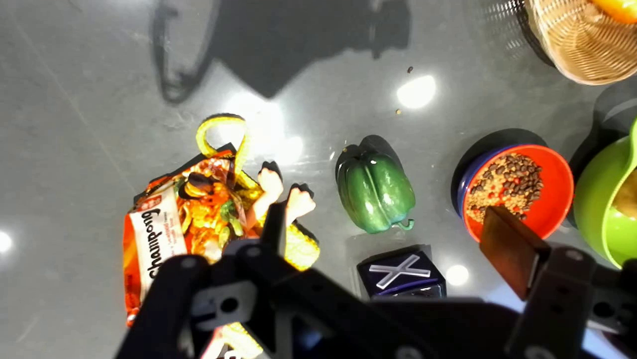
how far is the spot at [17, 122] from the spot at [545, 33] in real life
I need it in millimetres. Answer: 562
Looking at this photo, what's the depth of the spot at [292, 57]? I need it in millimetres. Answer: 403
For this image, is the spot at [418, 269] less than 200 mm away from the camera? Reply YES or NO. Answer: NO
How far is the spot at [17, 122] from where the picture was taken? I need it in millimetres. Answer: 388
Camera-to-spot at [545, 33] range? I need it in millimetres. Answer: 377
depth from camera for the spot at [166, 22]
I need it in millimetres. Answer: 376
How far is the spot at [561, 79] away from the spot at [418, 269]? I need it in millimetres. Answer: 300
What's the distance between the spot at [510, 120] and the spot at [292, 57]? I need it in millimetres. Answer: 289
